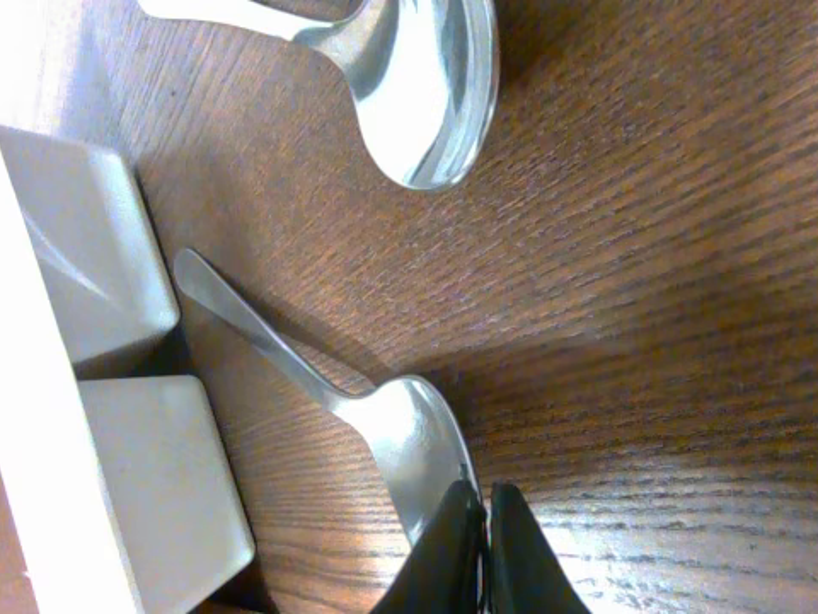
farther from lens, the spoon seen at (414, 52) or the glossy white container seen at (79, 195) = The glossy white container
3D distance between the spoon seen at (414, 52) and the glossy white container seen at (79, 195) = 18.0 cm
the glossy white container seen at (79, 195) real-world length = 9.2 cm
